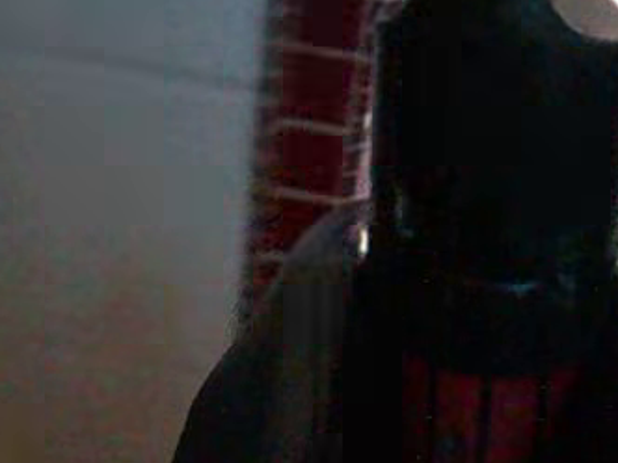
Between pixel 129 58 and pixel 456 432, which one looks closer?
pixel 456 432

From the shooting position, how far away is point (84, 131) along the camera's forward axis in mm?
523

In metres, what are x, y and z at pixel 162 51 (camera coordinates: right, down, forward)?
(-0.091, -0.114, 0.487)

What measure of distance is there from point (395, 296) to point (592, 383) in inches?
0.80

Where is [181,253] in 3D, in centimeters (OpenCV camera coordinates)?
(-8.9, 1.6, 55.4)

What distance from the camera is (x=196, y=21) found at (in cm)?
47.4

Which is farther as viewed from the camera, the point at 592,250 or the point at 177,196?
the point at 177,196

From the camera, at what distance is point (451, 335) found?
67 millimetres

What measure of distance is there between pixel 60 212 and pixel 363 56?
0.245 metres

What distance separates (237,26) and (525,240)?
0.432 metres

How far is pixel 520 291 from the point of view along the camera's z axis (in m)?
0.064

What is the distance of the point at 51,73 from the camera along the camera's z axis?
0.508 metres

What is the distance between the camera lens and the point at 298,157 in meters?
0.502

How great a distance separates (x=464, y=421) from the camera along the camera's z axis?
71 millimetres

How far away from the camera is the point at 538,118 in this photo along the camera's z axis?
0.057m

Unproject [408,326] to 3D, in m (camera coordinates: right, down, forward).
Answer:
(0.009, 0.009, 0.070)

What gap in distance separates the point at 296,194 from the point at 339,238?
1.434 ft

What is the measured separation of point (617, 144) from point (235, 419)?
0.039 metres

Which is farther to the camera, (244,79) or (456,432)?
(244,79)

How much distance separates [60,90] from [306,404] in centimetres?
48.9

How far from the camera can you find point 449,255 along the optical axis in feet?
0.213
